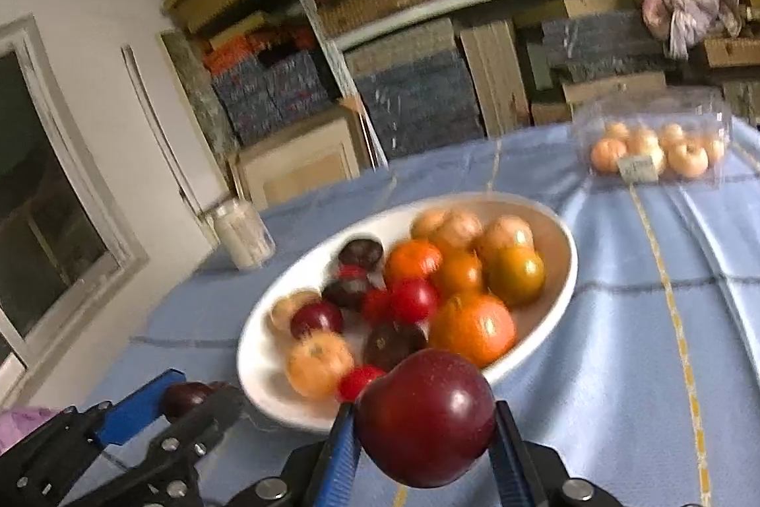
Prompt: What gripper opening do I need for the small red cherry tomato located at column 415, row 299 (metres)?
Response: 0.030 m.

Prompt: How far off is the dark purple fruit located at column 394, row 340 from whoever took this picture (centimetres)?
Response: 24.8 cm.

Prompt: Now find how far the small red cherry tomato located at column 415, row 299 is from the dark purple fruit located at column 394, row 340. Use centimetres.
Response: 3.2 cm.

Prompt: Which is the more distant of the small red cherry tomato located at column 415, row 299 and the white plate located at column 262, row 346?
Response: The white plate.

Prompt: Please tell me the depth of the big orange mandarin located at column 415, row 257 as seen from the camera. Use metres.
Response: 0.292 m.

